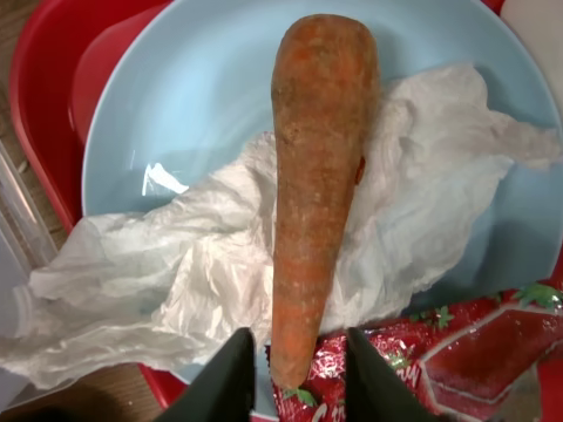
**What's the z-distance of the point at (456, 117) from the camera? Roughly is fine.**
13 cm

**How much distance separates the camera from the point at (102, 35)? Roughly is fine.**
15 cm

**what is distance of the point at (291, 249) to the camera
Roughly is fine.**
14 cm

**camera to the point at (427, 137) distance pls
Roughly is fine.**
13 cm

**Let me know the depth of the point at (80, 238). Roughly is fine.**
15 cm

**Tell me how far into the scene the point at (482, 179) sits, measured from the camera. Roughly is fine.**
13 cm

